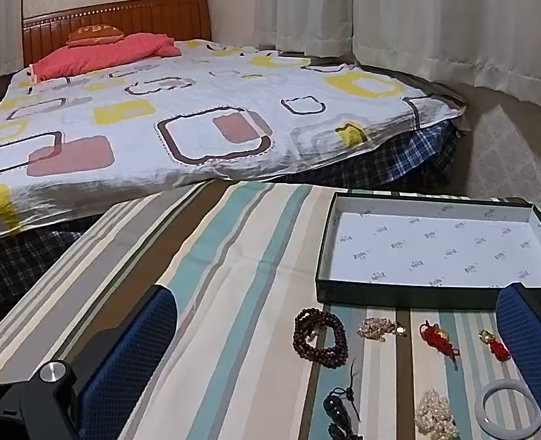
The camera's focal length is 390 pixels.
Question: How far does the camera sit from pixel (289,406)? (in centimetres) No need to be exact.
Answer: roughly 32 centimetres

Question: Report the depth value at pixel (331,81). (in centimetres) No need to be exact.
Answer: roughly 121 centimetres

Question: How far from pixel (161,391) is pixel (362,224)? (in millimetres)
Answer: roughly 374 millimetres

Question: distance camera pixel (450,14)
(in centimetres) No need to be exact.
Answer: roughly 92 centimetres

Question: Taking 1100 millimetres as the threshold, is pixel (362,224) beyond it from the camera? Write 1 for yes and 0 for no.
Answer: 0

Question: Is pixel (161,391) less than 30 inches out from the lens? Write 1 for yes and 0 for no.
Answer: 1

